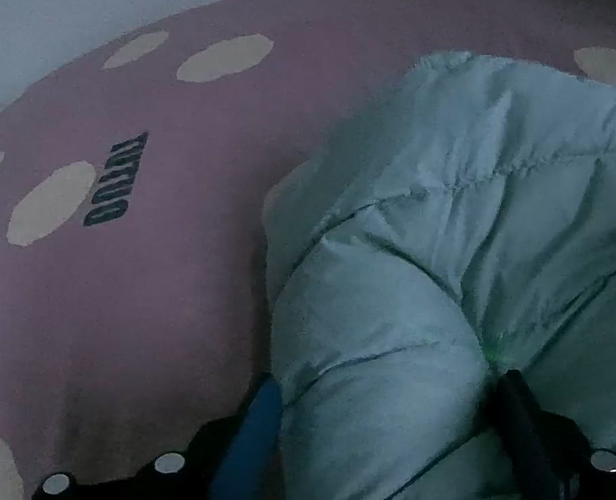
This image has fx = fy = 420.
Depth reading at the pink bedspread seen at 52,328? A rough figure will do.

21 cm

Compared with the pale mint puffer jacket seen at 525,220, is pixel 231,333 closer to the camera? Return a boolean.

False

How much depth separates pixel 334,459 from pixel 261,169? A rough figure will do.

16 cm

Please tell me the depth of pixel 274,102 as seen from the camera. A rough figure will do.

30 cm

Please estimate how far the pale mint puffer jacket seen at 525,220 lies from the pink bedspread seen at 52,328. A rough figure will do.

24 cm

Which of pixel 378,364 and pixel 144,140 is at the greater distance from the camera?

Pixel 144,140

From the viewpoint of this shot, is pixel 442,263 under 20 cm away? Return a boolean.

True

